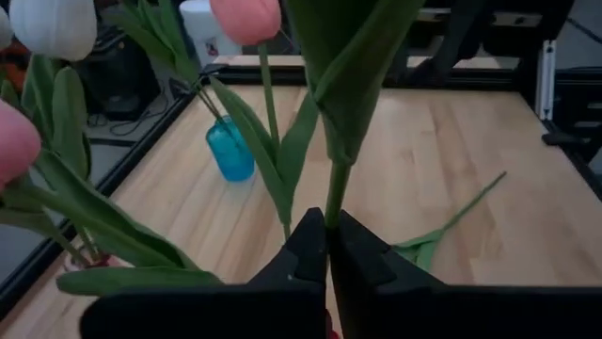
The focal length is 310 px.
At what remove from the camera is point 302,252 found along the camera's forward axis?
0.071 meters

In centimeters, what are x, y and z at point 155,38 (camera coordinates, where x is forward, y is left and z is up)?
(33.1, 16.1, 14.7)

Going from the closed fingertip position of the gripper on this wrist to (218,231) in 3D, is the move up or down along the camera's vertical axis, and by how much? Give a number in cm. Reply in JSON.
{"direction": "down", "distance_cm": 6.3}

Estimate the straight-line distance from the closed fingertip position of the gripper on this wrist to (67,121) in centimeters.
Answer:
16.2

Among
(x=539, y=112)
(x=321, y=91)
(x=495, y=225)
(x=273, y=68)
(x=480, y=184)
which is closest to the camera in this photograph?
(x=321, y=91)

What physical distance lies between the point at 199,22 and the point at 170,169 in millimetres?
2230

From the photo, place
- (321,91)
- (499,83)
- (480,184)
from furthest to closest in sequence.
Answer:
(499,83) → (480,184) → (321,91)

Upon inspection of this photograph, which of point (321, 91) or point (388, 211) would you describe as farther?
point (388, 211)

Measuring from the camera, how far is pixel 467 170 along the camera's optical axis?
48.2cm

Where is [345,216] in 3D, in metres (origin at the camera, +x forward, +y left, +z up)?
(0.099, -0.014, -0.014)

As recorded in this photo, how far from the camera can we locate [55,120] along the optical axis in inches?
6.68

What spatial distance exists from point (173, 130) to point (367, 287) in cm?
63.4

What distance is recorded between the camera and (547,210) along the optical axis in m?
0.414

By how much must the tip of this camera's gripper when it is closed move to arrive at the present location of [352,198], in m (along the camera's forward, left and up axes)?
(0.346, -0.063, -0.019)

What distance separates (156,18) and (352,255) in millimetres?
357

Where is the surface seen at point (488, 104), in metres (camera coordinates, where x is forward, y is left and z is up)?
(0.623, -0.383, 0.139)

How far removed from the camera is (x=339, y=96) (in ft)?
0.238

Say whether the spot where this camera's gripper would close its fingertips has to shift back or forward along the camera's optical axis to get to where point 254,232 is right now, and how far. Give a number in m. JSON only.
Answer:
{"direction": "forward", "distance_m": 0.310}

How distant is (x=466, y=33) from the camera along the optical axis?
0.768ft

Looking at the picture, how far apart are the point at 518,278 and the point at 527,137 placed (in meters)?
0.305

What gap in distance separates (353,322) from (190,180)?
18.68 inches

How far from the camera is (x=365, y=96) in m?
0.074

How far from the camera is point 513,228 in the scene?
39.7cm

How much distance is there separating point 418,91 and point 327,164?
317mm

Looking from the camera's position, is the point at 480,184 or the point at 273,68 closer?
the point at 480,184

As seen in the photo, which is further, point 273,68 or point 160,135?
point 273,68

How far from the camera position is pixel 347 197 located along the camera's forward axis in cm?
45.8
